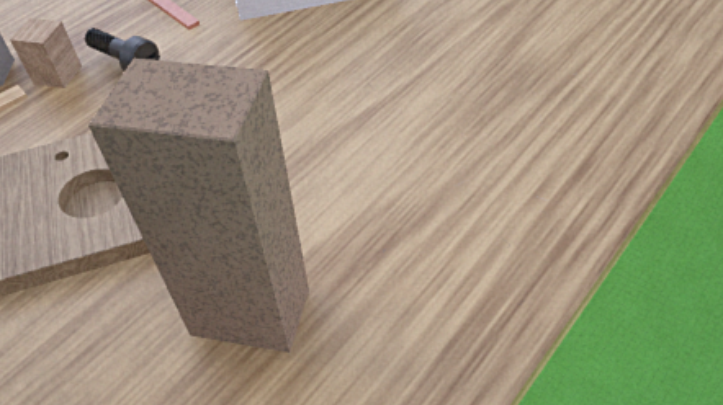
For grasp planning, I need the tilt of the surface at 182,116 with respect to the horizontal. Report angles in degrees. 0 degrees.
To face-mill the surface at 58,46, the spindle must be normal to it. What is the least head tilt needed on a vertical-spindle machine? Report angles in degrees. 90 degrees.
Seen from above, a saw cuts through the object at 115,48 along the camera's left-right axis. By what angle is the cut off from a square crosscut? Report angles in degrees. 53 degrees.
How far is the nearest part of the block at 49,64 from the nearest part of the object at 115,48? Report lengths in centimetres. 1.1 cm.
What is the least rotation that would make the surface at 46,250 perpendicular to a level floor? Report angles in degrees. 90 degrees.
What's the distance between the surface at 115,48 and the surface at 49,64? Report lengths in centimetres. 4.9 cm.
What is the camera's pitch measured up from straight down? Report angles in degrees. 43 degrees.
